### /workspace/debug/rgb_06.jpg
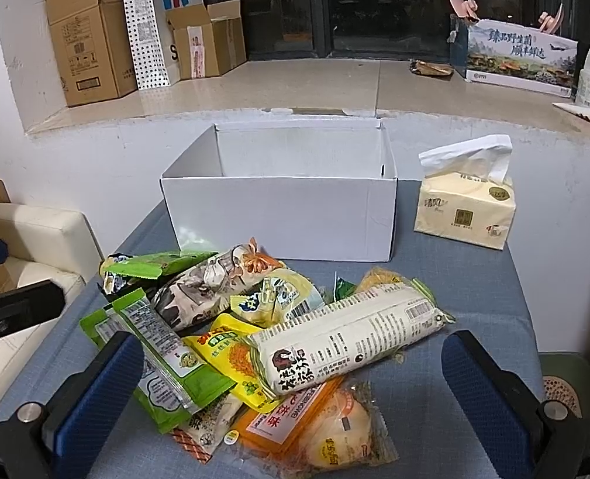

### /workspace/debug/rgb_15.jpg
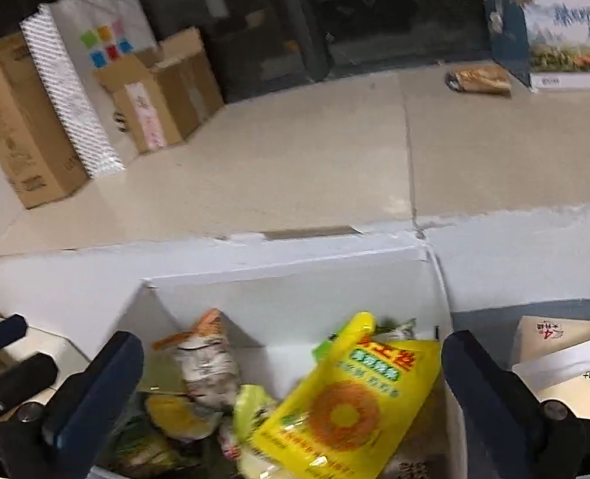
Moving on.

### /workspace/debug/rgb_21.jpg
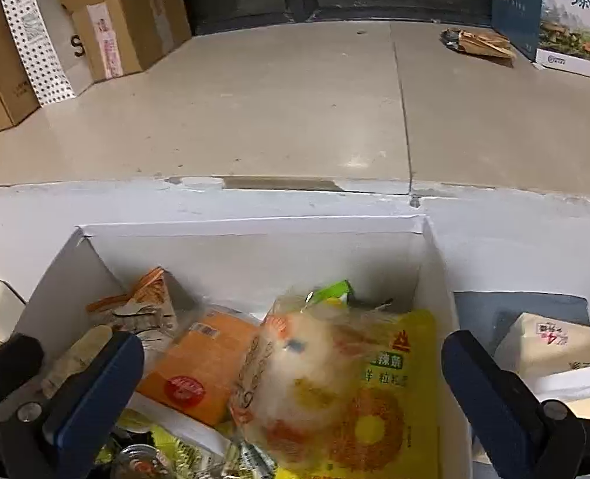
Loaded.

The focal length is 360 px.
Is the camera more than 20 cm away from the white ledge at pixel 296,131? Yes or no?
yes
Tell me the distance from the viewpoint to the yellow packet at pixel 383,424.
approx. 17.1 cm
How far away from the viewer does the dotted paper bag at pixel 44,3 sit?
approx. 40.8 cm
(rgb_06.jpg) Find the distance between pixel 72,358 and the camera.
approx. 34.9 cm
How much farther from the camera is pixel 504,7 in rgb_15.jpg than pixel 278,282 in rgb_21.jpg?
13.9 cm
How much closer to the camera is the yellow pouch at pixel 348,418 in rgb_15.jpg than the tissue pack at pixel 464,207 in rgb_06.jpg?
22.3 cm
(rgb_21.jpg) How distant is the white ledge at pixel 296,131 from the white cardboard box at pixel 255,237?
approx. 11.1 cm
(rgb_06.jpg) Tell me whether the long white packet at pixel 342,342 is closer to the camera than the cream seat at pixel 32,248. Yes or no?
yes
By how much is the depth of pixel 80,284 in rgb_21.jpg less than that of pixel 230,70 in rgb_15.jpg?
53.5 cm
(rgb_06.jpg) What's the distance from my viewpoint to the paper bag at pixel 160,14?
approx. 78.1 cm
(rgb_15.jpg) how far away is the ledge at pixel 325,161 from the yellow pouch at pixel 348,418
approx. 30.0 cm
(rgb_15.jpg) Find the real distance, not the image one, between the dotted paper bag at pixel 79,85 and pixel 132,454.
approx. 65.5 cm
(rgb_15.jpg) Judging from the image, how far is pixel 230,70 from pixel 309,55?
approx. 20.7 cm
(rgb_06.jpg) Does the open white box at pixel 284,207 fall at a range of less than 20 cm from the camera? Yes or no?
no
